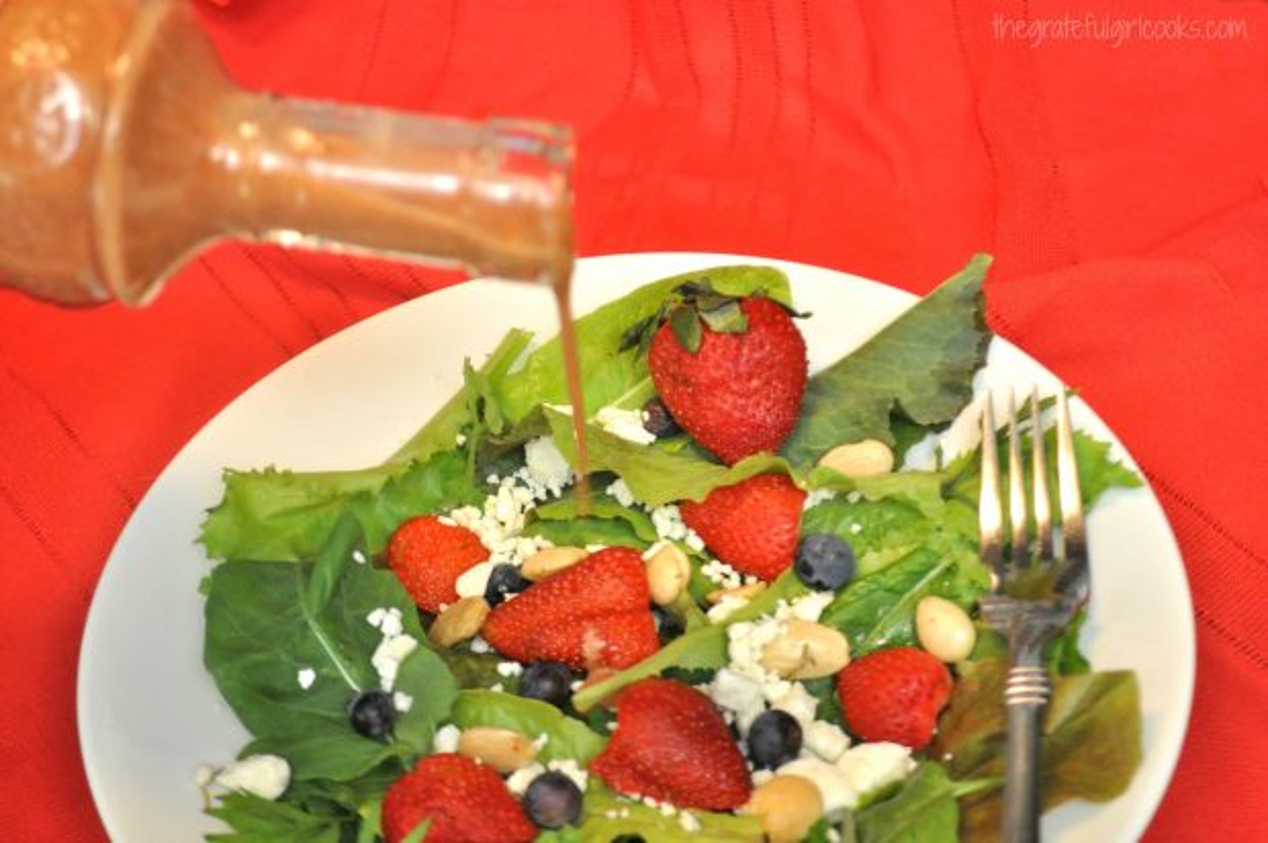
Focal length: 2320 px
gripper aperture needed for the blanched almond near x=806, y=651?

From the image, the width of the blanched almond near x=806, y=651 is estimated at 1.4 cm.

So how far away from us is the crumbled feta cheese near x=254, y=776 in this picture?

From the viewpoint of this photo, the crumbled feta cheese near x=254, y=776 is 54.0 cm away.

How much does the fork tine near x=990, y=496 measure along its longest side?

The longest measurement of the fork tine near x=990, y=496 is around 4.6 cm.

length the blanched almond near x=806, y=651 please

Taking its longest dimension, the blanched almond near x=806, y=651 measures about 2.1 cm.

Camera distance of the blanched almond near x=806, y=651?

The camera depth at the blanched almond near x=806, y=651 is 55.1 cm.

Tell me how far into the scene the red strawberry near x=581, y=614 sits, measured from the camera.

The depth of the red strawberry near x=581, y=614 is 56.4 cm.

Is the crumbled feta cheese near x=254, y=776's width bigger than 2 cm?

No

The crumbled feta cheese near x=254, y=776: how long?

The actual length of the crumbled feta cheese near x=254, y=776 is close to 1.9 cm.

